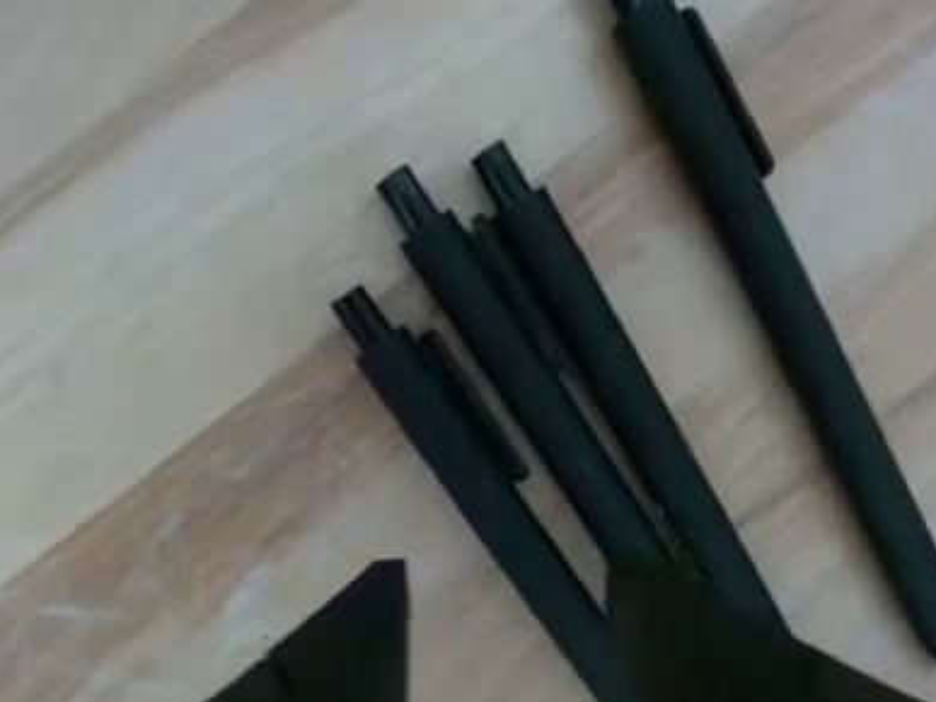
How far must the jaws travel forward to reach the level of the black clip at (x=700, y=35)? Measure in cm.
4.2 cm
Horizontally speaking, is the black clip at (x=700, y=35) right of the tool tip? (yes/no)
yes
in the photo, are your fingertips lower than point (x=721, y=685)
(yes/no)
no
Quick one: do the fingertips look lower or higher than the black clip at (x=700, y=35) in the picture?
lower
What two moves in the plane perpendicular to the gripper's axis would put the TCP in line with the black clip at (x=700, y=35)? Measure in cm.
3.3 cm right and 7.4 cm up
